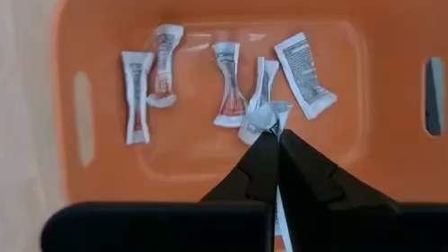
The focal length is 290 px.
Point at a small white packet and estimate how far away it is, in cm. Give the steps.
Position in the image: (315, 98)
Opposite edges: (286, 39), (323, 110)
Size in pixels = sqrt((323 - 286)**2 + (110 - 39)**2) = 80 px
True size ~ 5.9 cm
Depth = focal length * true size / size in pixels = 290 * 5.9 / 80 = 21.4 cm
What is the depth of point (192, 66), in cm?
20.6
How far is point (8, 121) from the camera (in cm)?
19.3
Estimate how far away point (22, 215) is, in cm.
19.7
